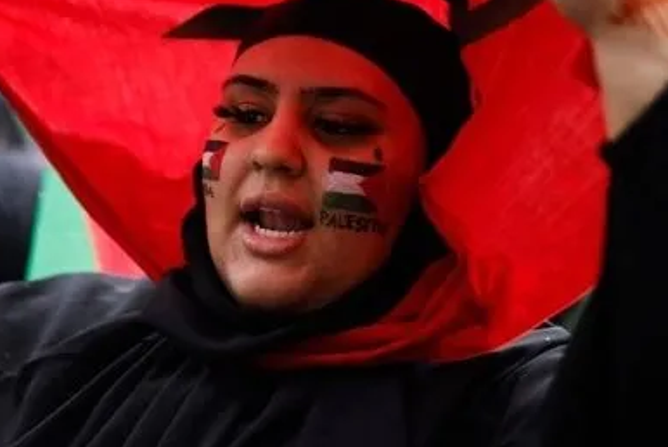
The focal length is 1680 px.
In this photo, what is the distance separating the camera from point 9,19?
2296mm

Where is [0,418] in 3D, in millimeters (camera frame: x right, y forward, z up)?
(-428, 2141, -250)

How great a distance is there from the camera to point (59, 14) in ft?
7.57

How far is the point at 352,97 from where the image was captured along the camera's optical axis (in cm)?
201

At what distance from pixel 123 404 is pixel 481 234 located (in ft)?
1.56

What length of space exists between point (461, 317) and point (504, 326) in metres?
0.05

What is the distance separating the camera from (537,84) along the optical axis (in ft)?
6.73

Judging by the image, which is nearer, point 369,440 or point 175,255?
point 369,440

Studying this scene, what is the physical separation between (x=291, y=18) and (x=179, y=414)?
512 mm

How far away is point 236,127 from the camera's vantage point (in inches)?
81.4

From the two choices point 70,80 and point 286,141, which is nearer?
point 286,141

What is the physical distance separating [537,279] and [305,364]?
12.0 inches

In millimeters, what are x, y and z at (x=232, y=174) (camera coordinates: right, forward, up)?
(-123, 2039, 60)

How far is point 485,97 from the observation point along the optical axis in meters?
2.11

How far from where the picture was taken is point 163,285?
2.09 meters

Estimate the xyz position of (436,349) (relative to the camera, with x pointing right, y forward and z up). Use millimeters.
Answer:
(120, 1982, -147)

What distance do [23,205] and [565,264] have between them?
1.33m

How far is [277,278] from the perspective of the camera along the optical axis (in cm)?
198

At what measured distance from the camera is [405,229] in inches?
80.8

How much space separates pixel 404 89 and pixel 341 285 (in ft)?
0.83
